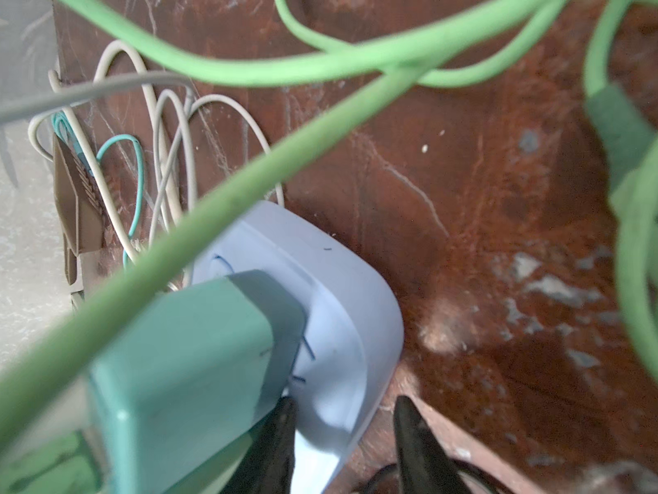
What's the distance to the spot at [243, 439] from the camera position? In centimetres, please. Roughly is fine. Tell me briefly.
Somewhere near 9 centimetres.
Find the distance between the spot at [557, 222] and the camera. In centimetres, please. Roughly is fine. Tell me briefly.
Looks like 7 centimetres.
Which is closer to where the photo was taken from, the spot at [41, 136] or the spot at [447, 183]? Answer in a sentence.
Pretty sure it's the spot at [447, 183].
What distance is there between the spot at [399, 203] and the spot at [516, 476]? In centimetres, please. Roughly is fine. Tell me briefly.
About 9 centimetres.
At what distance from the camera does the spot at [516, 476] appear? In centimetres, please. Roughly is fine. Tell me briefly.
8 centimetres from the camera.
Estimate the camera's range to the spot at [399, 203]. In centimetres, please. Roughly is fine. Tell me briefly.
Estimated at 9 centimetres.
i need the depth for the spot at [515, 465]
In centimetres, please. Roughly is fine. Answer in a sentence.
It's 8 centimetres away.
